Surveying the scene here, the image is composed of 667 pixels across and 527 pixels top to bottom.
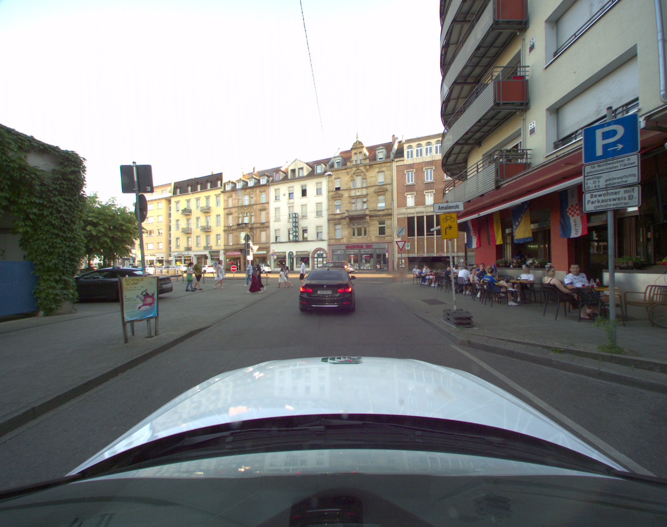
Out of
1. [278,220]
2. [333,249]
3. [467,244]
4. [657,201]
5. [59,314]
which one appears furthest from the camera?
[278,220]

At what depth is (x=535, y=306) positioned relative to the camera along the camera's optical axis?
7606mm

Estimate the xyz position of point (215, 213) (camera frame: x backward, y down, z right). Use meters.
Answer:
(-51.16, -9.71, -25.15)

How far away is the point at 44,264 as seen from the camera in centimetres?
721

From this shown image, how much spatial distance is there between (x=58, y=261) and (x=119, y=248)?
61.1 ft

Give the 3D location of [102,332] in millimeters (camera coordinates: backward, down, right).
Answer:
(-5567, 1542, -5262)

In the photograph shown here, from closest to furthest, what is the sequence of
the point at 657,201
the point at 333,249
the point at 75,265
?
the point at 657,201, the point at 75,265, the point at 333,249

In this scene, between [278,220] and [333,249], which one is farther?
[278,220]

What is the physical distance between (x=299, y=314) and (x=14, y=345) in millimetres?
5679

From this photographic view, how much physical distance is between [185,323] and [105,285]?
626 cm

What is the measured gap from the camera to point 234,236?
49.2 meters

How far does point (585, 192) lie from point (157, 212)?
71.9 meters

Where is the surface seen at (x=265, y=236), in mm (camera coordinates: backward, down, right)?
(-46591, -4801, -13641)

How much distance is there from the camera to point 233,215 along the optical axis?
4926cm

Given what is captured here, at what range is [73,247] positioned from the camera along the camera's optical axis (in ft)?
25.8

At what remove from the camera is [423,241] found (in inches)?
1416

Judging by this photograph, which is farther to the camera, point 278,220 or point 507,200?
point 278,220

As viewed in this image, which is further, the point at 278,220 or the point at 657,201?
the point at 278,220

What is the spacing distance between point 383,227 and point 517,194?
120 feet

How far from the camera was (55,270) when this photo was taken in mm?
7455

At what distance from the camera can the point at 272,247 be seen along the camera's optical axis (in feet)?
150

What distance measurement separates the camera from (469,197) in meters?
10.2

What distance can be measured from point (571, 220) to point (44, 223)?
1526 cm
